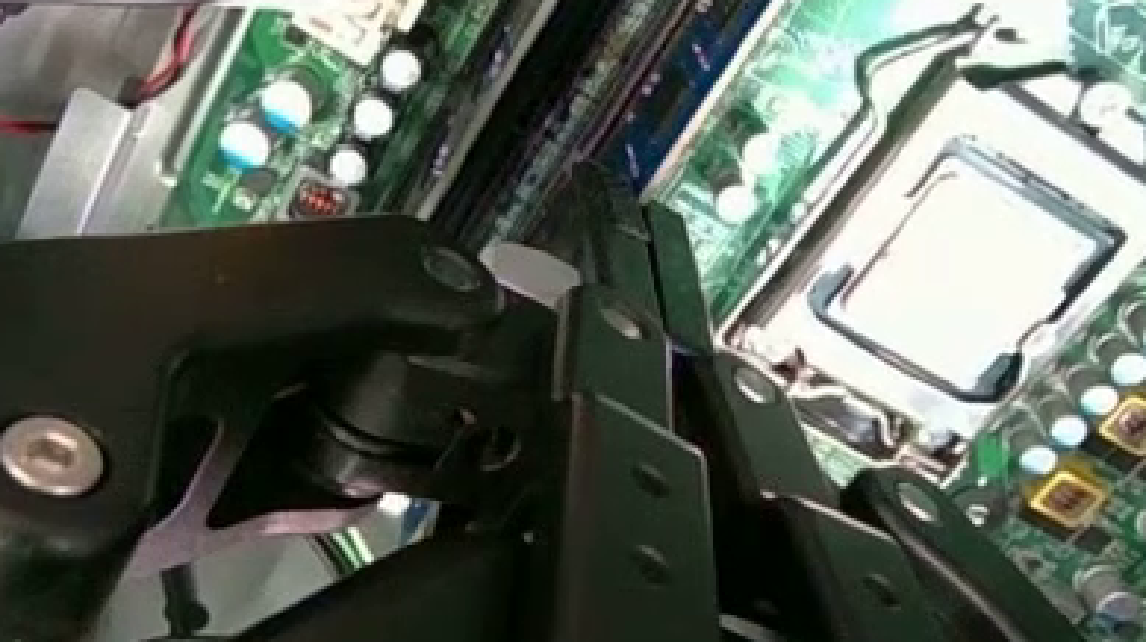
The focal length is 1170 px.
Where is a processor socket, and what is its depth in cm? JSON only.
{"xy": [991, 216], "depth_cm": 18.4}
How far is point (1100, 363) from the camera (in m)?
0.20
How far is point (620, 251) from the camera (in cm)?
15.1
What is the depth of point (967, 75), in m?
0.18
